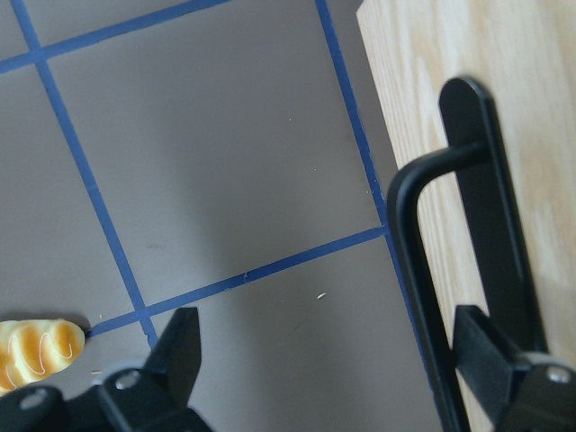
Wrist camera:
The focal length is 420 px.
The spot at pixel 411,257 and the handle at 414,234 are 8 millimetres apart.
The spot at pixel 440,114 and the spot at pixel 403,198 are 64 millimetres apart.
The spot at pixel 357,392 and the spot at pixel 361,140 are 245 millimetres apart.
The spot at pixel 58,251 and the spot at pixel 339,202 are 255 millimetres apart.
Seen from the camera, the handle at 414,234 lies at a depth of 140 millimetres.
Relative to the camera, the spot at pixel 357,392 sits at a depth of 415 millimetres.
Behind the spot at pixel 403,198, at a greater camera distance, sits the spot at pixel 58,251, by 232 millimetres.
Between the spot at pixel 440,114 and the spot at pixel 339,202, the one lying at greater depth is the spot at pixel 339,202.
